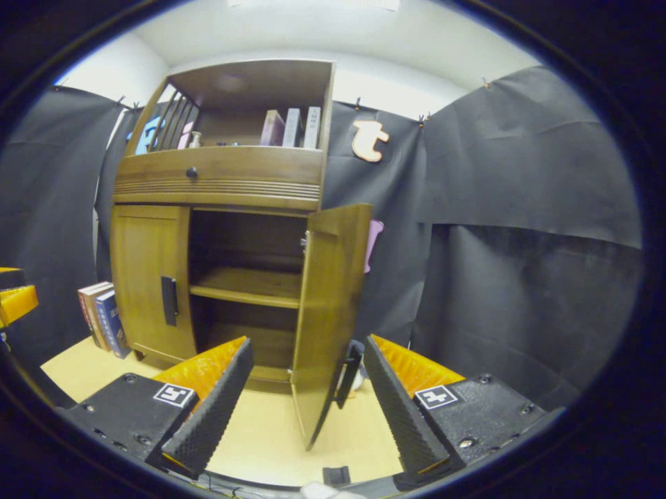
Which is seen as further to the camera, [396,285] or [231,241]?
[396,285]

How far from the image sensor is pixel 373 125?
96.7 centimetres

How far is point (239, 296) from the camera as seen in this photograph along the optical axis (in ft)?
1.501

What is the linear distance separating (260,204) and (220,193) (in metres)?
0.095

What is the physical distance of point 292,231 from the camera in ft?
2.636

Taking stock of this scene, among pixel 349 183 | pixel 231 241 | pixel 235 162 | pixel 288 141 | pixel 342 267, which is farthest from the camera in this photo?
pixel 349 183

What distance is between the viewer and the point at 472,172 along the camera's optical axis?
27.23 inches

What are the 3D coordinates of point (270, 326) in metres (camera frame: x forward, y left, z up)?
(0.842, 0.255, -0.363)

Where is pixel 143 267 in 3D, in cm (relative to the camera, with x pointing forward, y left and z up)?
(40.0, 46.7, -4.7)

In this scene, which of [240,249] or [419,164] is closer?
[240,249]

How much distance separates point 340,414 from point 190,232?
0.681 m

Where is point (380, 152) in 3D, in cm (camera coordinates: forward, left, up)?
(99.4, -24.9, 55.1)

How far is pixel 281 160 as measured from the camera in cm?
41.9

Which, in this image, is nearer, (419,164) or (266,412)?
(266,412)

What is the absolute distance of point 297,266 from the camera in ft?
2.685

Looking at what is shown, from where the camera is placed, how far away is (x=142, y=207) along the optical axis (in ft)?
1.223

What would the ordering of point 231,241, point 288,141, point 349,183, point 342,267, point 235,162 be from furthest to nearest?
point 349,183 → point 231,241 → point 288,141 → point 235,162 → point 342,267

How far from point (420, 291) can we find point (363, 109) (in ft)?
3.754

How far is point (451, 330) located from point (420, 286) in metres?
0.394

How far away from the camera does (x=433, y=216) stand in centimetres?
93.1

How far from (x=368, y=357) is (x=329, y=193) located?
0.889 meters

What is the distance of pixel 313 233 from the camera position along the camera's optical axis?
0.389m

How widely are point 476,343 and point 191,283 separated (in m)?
0.884
